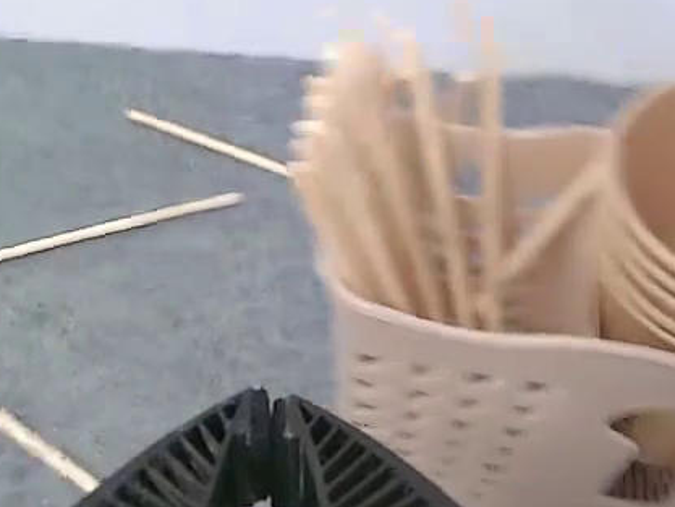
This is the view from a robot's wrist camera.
Along the viewing direction, how far away is the spot at column 666, row 473 in inches? Roughly is fine. Tell me briefly.
Answer: Estimated at 10 inches.
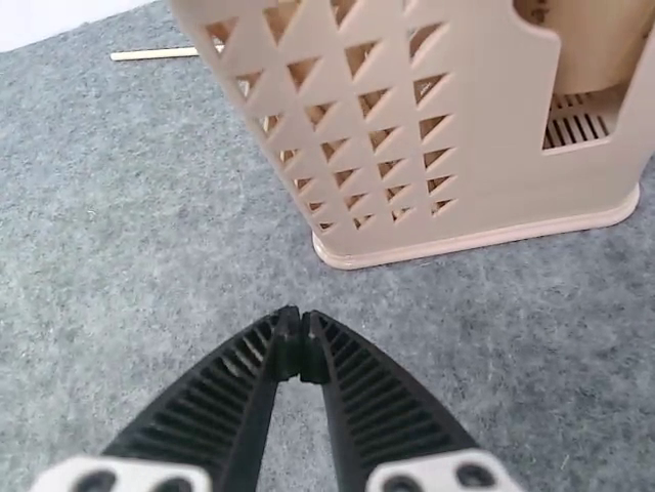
Along the viewing direction, how far away is the spot at column 67, row 162 in inches? Roughly is fine. Tell me briefly.
Answer: Estimated at 12 inches.
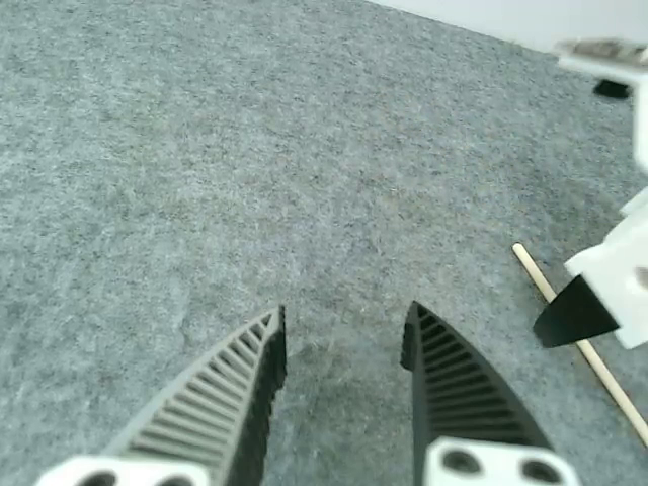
Along the viewing direction, how far away is the spot at column 304, row 281 in inches? Roughly is fine. Tell me briefly.
Answer: Estimated at 9 inches.
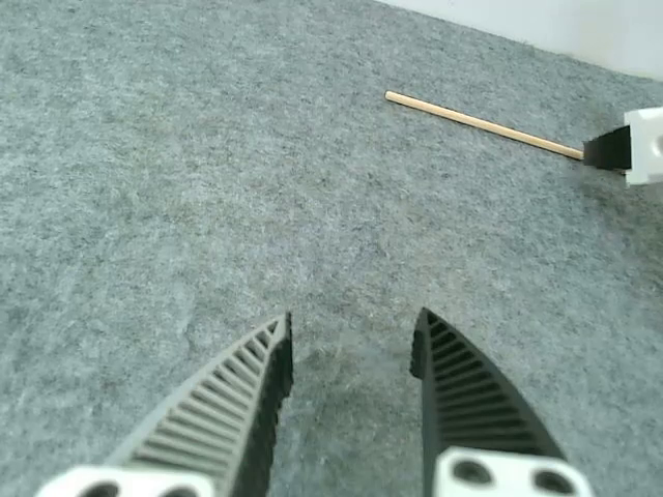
Along the viewing direction, how far away is the spot at column 118, row 304 in inches? Roughly is fine. Tell me briefly.
Answer: Estimated at 8 inches.
